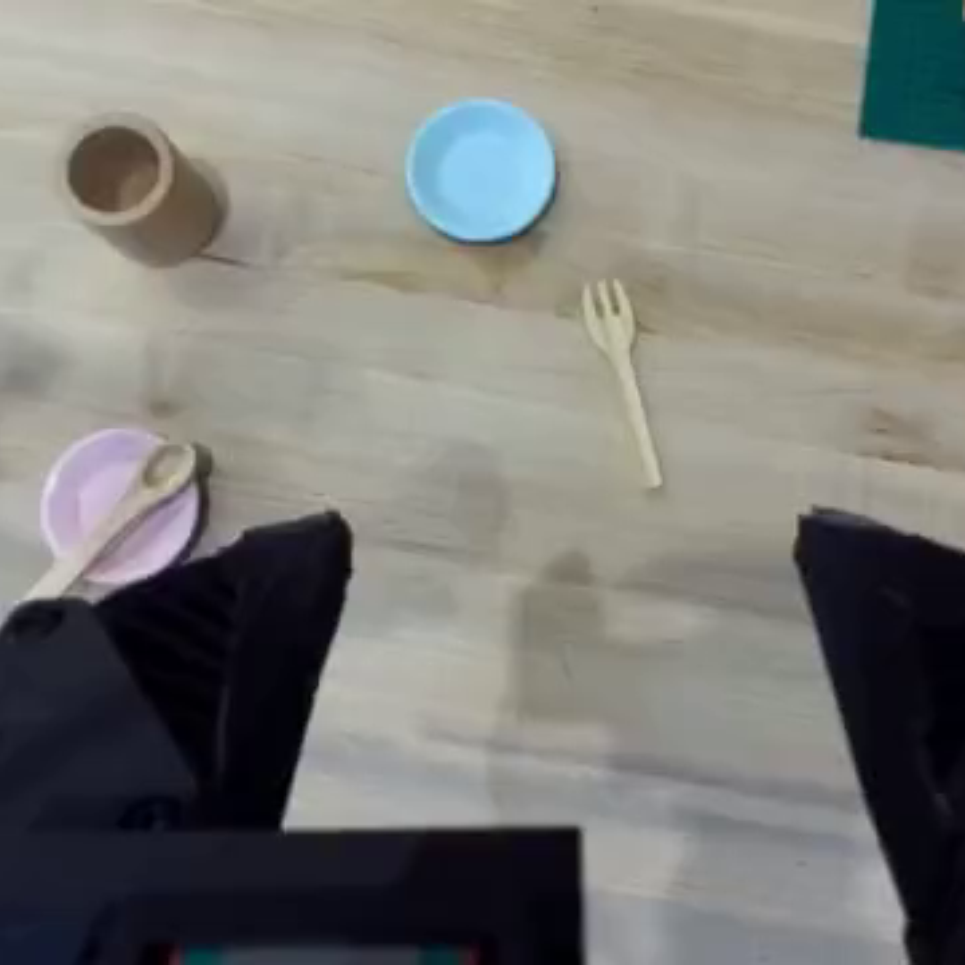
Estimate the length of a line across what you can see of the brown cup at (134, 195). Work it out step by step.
True span ≈ 5.4 cm
Edges: (99, 231), (179, 151)
Span in the image = √((179 − 99)² + (231 − 151)²) = 113 px
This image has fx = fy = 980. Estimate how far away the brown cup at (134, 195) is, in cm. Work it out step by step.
Distance from the camera = focal length × true span / span in the image = 980 × 5.4 / 113 = 46.8 cm
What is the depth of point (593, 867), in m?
0.485
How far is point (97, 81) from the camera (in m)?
0.538
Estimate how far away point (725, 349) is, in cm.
52.0
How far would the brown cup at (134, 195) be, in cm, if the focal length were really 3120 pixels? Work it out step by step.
Distance from the camera = focal length × true span / span in the image = 3120 × 5.4 / 113 = 149.1 cm
